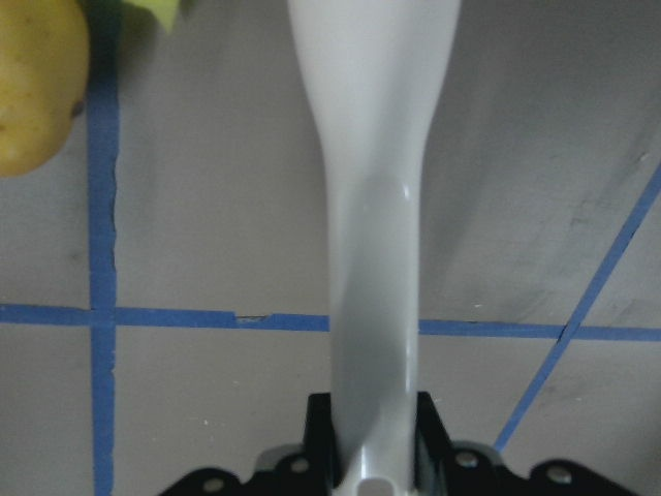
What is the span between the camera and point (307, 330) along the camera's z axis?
23.0 centimetres

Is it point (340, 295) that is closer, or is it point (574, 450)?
point (340, 295)

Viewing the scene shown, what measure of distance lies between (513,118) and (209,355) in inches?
6.69

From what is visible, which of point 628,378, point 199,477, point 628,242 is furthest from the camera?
point 628,378

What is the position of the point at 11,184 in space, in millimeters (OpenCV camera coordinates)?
(-111, -23, 165)

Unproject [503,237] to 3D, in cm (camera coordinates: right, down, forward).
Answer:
(8.1, -0.6, 22.6)

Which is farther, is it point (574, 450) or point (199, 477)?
point (574, 450)

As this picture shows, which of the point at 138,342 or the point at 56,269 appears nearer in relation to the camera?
the point at 56,269

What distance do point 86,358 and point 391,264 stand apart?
0.16 m

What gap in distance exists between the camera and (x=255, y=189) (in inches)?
7.32

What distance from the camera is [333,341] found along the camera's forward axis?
4.94 inches

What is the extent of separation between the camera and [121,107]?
16.0 cm

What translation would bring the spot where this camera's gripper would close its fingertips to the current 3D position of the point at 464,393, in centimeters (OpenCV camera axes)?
(6.6, 2.7, 12.3)

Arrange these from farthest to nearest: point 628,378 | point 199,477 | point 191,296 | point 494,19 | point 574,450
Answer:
1. point 574,450
2. point 628,378
3. point 191,296
4. point 494,19
5. point 199,477

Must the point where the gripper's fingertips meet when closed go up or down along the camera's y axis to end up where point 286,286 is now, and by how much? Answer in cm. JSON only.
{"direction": "up", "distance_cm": 4.1}

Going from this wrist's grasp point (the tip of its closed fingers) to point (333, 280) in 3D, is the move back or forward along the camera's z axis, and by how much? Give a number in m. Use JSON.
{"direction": "back", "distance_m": 0.039}

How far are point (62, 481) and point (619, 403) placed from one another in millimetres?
348

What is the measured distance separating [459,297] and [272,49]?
147mm

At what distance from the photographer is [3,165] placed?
120mm

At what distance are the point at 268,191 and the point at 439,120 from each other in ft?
0.24

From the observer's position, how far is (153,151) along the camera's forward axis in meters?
0.17

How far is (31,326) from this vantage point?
7.72 inches

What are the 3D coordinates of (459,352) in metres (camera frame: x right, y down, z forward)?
(0.070, 0.057, 0.263)

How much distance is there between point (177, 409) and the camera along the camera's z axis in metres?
0.24

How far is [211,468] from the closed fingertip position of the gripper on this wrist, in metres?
0.07

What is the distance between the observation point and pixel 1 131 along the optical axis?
112 millimetres

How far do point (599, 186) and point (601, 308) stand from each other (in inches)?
3.28
